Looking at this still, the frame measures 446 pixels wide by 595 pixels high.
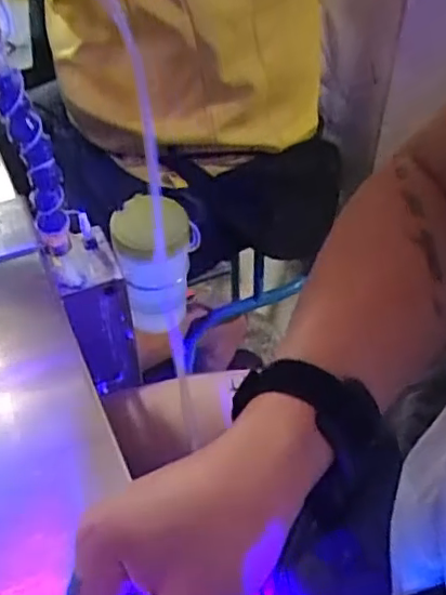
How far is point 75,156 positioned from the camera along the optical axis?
88.6 centimetres

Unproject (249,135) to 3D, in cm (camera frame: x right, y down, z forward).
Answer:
(3.0, -19.0, 76.6)

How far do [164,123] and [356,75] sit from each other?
0.407 m

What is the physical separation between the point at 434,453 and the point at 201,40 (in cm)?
49.2

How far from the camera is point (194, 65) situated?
2.332 ft

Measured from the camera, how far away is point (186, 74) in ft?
2.358

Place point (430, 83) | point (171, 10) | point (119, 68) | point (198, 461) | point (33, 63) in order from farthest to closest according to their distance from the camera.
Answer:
1. point (33, 63)
2. point (430, 83)
3. point (119, 68)
4. point (171, 10)
5. point (198, 461)

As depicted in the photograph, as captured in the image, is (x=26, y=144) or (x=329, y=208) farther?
(x=329, y=208)

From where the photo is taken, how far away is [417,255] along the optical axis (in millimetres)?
341

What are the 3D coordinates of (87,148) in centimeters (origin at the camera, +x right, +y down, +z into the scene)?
(-18.1, -19.7, 84.4)

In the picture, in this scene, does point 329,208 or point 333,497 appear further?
point 329,208

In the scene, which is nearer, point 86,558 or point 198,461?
point 86,558

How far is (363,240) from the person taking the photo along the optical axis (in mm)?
356

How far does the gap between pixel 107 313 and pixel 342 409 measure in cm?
36.1

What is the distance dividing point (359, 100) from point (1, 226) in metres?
0.702

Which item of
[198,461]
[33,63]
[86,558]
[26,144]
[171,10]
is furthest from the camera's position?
[33,63]

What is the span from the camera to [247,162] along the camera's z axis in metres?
0.787

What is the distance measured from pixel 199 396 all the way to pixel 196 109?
0.360 metres

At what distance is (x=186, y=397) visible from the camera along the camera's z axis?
21.62 inches

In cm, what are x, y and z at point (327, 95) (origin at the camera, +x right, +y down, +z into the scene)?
(16.0, -31.2, 102.2)

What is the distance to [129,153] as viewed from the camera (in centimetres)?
79.5

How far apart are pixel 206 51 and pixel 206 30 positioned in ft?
0.070

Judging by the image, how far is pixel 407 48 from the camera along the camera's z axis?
85.2 cm
